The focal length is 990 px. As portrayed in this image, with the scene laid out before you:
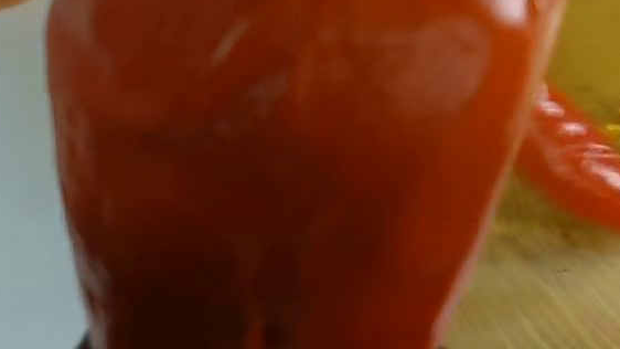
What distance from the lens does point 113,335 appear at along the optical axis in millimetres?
90

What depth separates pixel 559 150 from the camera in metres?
0.31

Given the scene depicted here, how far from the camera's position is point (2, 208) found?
30.7 cm

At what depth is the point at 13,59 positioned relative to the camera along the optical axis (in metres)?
0.30

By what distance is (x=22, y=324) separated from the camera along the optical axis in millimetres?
314

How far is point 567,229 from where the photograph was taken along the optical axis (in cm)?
33.2

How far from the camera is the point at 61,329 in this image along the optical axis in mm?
318

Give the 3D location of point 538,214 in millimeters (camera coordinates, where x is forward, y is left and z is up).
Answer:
(330, -74, -13)

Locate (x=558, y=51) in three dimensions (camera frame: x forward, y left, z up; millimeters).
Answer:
(329, -80, 40)

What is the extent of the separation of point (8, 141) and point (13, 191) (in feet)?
0.05

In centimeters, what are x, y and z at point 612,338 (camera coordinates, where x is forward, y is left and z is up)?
(32.2, -9.4, -5.1)

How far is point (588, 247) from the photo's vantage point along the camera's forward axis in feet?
1.09

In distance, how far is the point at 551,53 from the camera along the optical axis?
326 mm
